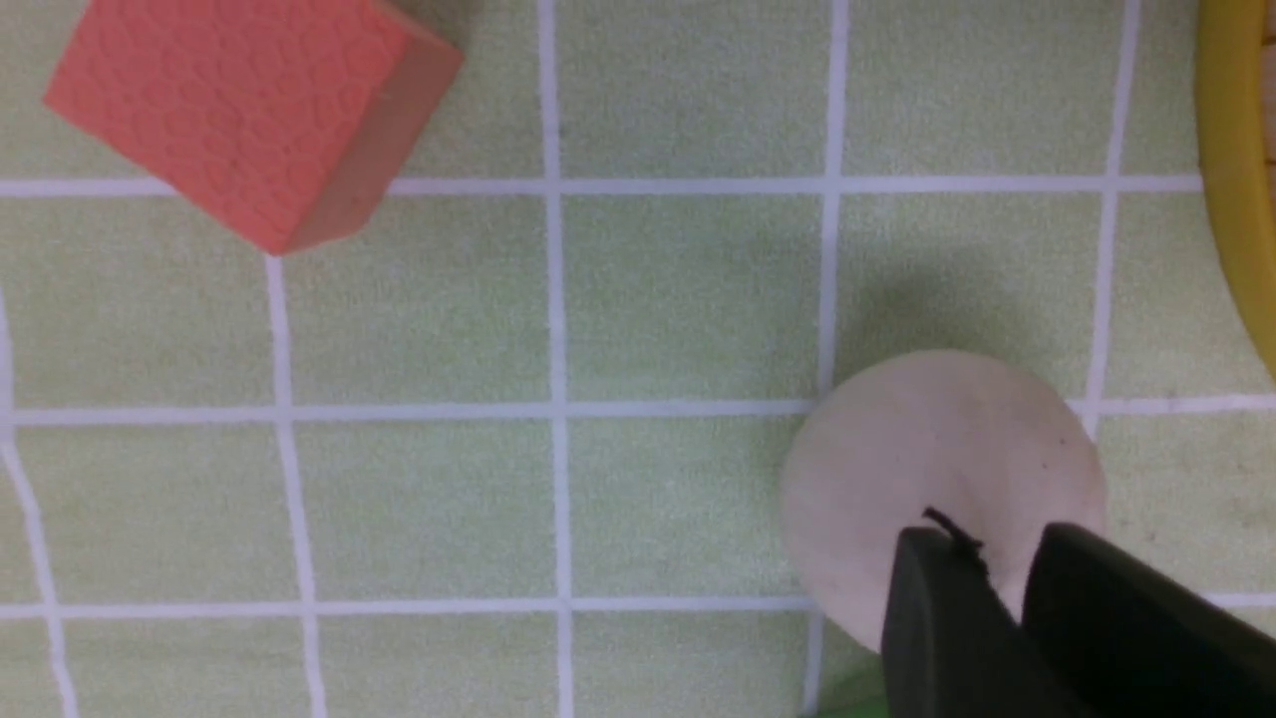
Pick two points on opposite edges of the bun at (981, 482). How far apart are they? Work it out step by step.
True span ≈ 4.7 cm
Edges: (782, 527), (1098, 456)
Span in the image = √((1098 − 782)² + (527 − 456)²) = 324 px
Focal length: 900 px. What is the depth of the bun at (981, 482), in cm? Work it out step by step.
Distance from the camera = focal length × true span / span in the image = 900 × 4.7 / 324 = 13.1 cm
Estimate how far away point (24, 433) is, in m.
0.158
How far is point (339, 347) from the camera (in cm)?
15.6
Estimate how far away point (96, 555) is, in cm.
16.4
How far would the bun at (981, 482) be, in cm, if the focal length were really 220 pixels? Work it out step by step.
Distance from the camera = focal length × true span / span in the image = 220 × 4.7 / 324 = 3.2 cm
